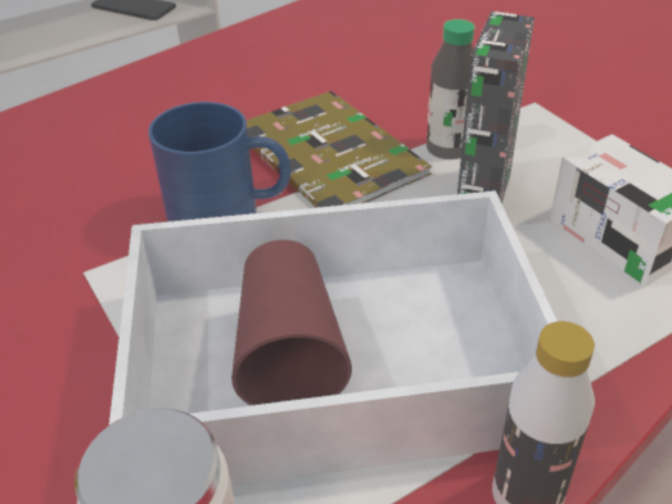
Question: Say which is more distant from the camera: the point at (639, 49) or the box located at (630, 208).
Answer: the point at (639, 49)

Question: What distance is there between the bottle located at (450, 90) and the box located at (630, 208)?
Answer: 0.219 metres

Question: Where along the depth axis is the point at (153, 183), counting from the camera?
Answer: 0.792 metres

Question: Check whether the distance from the camera to the cup located at (280, 313) is below 1 metre.
Answer: yep

Question: Depth reading at the point at (99, 291)?
Answer: 0.671 metres

Question: What's the camera depth reading for the jar located at (157, 487)?
Answer: 0.364 metres

Question: Tell me which of the point at (666, 201) and the bottle located at (450, 90) is more distant from the lens.
Answer: the bottle located at (450, 90)

Question: Say whether the point at (170, 400) sits closer to the lens than the point at (468, 259) does.
Answer: yep

